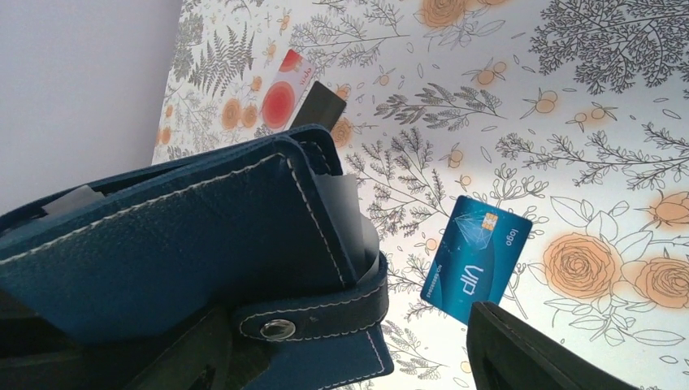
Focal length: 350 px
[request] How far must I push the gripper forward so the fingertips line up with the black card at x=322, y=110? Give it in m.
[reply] 0.283 m
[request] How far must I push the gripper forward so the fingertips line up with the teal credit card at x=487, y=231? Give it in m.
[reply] 0.142 m
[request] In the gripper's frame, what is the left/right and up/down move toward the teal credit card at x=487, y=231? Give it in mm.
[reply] 93 mm to the right, 55 mm down
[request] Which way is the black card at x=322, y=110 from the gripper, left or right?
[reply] Left
